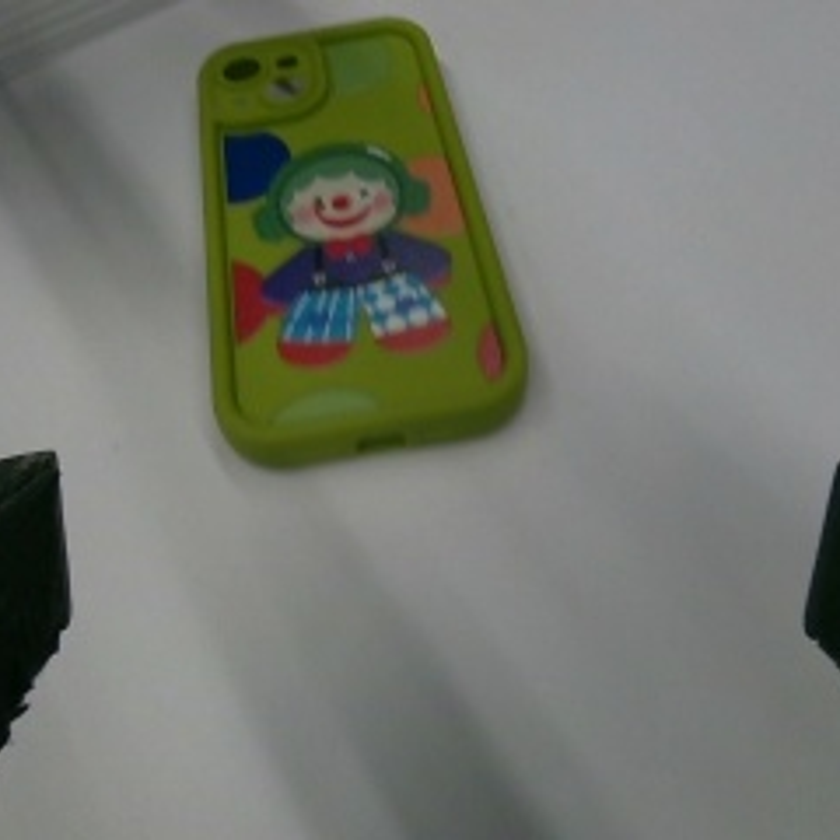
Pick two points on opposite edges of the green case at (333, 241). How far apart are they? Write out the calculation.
True size ≈ 7.4 cm
Opposite edges: (206, 262), (483, 218)
Size in pixels = sqrt((483 - 206)^2 + (262 - 218)^2) = 280 px
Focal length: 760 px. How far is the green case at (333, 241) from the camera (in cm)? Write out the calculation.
Depth = focal length * true size / size in pixels = 760 * 7.4 / 280 = 20.1 cm
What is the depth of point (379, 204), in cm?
20.7
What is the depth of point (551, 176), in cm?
22.1
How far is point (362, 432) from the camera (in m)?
0.18
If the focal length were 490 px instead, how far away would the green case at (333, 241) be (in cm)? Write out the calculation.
Depth = focal length * true size / size in pixels = 490 * 7.4 / 280 = 12.9 cm
